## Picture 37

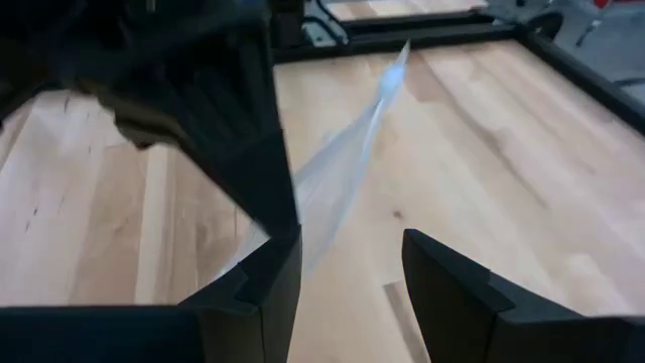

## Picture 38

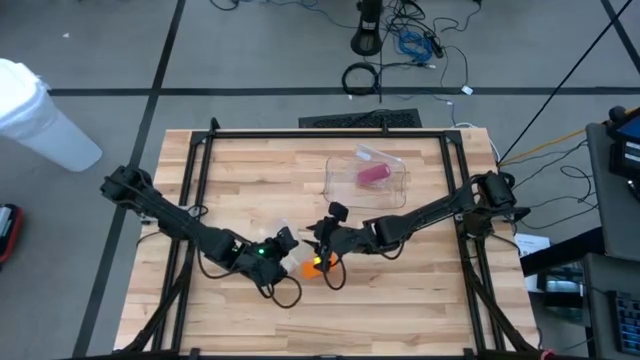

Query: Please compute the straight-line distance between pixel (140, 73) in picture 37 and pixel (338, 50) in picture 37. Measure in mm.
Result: 386
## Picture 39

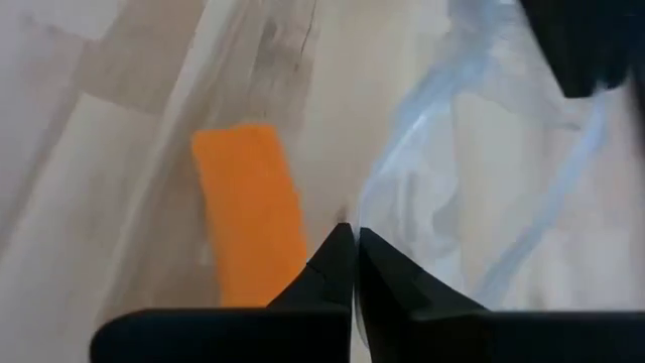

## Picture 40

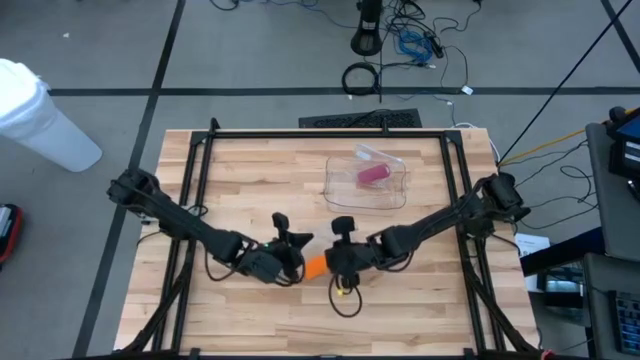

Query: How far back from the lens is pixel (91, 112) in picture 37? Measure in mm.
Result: 359
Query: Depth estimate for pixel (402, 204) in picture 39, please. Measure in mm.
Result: 250
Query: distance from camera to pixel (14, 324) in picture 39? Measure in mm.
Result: 147
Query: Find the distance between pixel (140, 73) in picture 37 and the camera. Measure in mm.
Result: 93
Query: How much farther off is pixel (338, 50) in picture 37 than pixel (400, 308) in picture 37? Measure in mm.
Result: 208
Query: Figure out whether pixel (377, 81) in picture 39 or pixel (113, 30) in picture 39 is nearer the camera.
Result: pixel (113, 30) in picture 39
